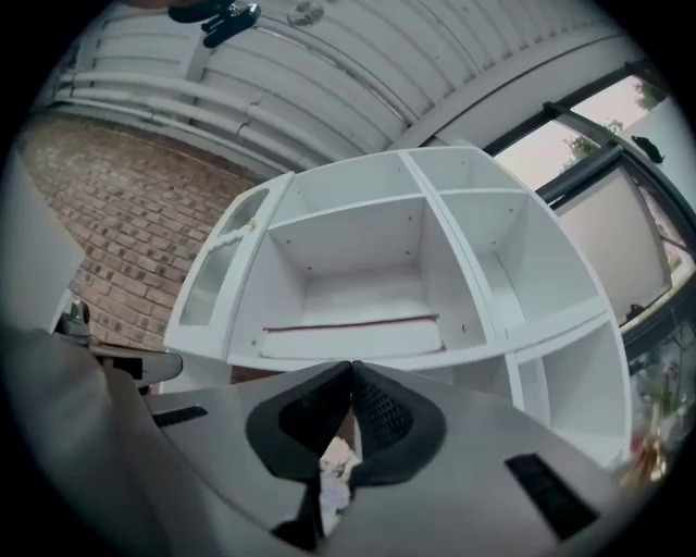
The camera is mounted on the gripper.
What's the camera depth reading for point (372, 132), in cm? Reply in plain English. The depth of point (372, 132) is 119.4 centimetres.
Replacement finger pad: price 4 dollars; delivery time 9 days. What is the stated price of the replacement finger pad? The stated price of the replacement finger pad is 4 dollars.
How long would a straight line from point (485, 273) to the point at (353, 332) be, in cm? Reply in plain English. The 3D distance between point (485, 273) and the point at (353, 332) comes to 49.7 centimetres.
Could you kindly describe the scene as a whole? A gripper with dark, textured finger pads extends from the bottom of a circular fisheye view toward a white unit with several open compartments. A brick surface lies to the left, and pale slatted panelling runs across the top. On the right, dark-framed glazing lets in daylight and reveals some greenery.
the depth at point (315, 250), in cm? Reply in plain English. From the lens, point (315, 250) is about 47.5 centimetres away.
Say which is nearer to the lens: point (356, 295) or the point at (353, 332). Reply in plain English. Comparing point (356, 295) and the point at (353, 332), the smaller distance from the camera belongs to the point at (353, 332).
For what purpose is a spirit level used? A spirit level is used to check whether a surface is horizontal or vertical.
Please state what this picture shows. The picture shows a fisheye view past a gripper toward a white shelving unit with mostly empty compartments, with a brick surface and pale slatted panelling around it.
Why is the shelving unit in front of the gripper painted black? The shelving unit is white, not black.
